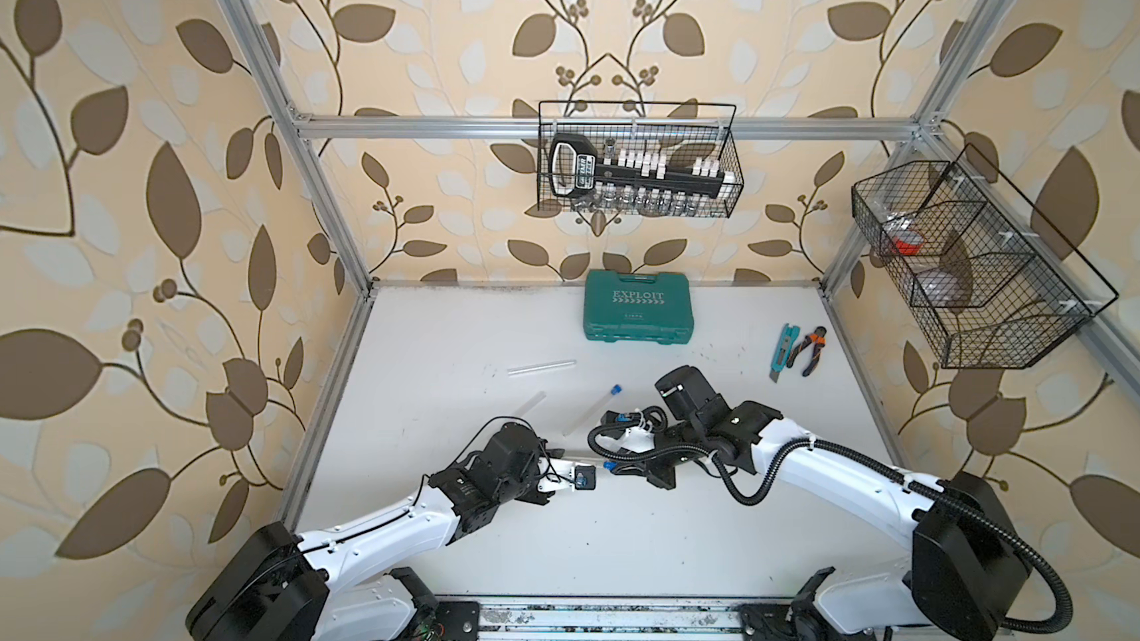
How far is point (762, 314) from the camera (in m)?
1.160
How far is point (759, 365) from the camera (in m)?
1.070
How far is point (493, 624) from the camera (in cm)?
76.7
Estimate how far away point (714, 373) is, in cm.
107.5
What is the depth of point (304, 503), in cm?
89.9
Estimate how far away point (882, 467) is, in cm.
48.3
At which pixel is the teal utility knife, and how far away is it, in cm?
(787, 337), 111.2 cm
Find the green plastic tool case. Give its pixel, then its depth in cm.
(665, 315), 111.0 cm
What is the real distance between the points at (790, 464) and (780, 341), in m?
0.629
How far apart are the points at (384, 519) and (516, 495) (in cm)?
22.0
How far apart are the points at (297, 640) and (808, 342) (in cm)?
105.5
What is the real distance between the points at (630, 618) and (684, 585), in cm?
10.8
